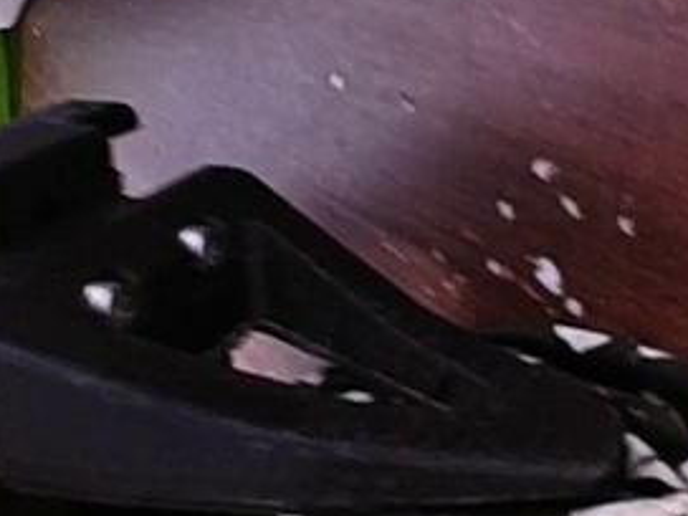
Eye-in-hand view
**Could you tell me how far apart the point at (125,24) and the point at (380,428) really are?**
Approx. 197 millimetres.

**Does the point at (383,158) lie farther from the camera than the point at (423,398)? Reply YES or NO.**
YES.

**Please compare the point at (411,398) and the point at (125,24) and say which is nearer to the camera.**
The point at (411,398).

